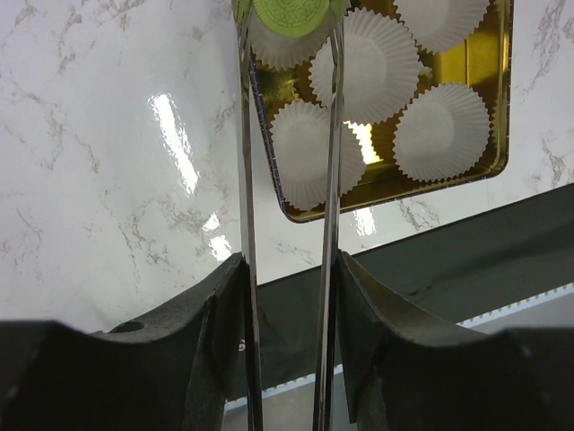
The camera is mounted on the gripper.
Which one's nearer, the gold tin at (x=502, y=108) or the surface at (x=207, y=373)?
surface at (x=207, y=373)
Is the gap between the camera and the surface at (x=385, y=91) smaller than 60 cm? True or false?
True
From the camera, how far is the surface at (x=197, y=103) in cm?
26.0
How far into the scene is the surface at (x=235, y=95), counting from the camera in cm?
26.1
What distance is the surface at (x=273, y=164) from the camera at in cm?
23.5
